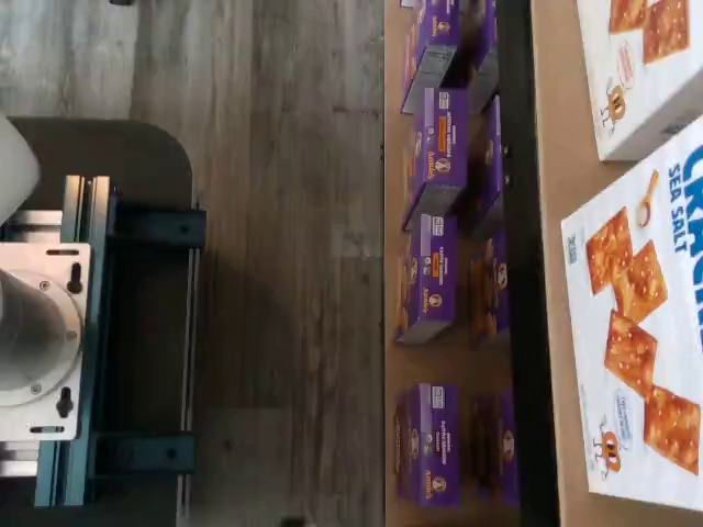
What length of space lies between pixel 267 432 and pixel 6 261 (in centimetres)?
50.2

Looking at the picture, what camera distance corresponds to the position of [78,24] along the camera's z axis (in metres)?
1.18

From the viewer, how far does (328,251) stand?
1120mm

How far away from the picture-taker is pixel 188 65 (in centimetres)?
118.3

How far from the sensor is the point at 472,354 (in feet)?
3.34

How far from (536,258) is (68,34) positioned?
3.555 feet

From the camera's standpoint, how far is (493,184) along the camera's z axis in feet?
2.98

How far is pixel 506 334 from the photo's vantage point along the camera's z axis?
0.89m

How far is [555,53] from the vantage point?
1.290 feet

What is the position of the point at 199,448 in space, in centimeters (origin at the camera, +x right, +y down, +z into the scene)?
(-24.7, 26.4, 101.5)

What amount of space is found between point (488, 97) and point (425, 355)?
0.42 meters

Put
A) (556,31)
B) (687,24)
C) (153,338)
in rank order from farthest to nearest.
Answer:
(153,338) > (556,31) > (687,24)

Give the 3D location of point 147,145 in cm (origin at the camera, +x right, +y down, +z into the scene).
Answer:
(-24.8, -15.1, 77.5)

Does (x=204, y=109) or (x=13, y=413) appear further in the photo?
(x=204, y=109)

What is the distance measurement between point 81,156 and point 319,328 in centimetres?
46.4

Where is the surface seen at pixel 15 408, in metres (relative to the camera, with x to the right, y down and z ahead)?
(-0.318, 0.123, 0.614)

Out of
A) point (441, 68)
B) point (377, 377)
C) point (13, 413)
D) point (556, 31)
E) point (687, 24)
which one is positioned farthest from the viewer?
point (377, 377)

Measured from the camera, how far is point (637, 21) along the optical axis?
0.33 meters

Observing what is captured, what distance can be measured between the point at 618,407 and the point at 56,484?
0.53 meters

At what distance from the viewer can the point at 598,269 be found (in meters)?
0.32

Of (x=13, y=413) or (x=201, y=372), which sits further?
(x=201, y=372)

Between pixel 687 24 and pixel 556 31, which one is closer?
pixel 687 24

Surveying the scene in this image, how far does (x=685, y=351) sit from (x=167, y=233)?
0.58 metres
